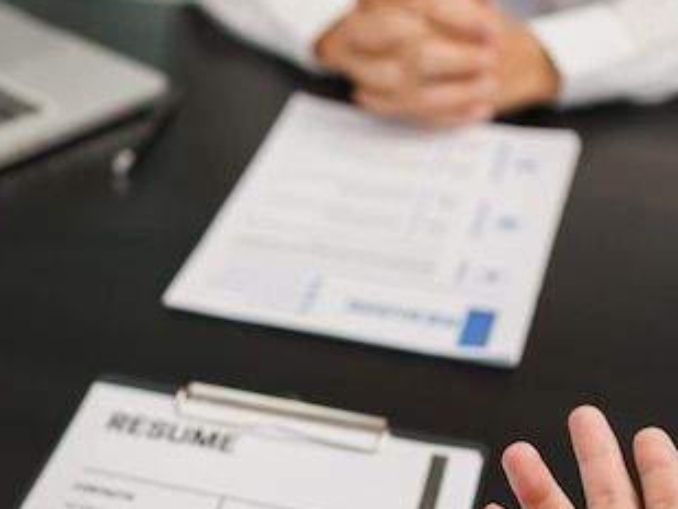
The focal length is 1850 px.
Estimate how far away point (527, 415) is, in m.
0.998
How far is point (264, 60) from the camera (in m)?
1.343
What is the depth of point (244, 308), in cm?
107.6
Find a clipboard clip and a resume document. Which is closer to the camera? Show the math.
Clipboard clip: pixel (281, 417), depth ≈ 98.9 cm
Resume document: pixel (389, 231), depth ≈ 113.6 cm
Comparison: 98.9 < 113.6
Closer: clipboard clip
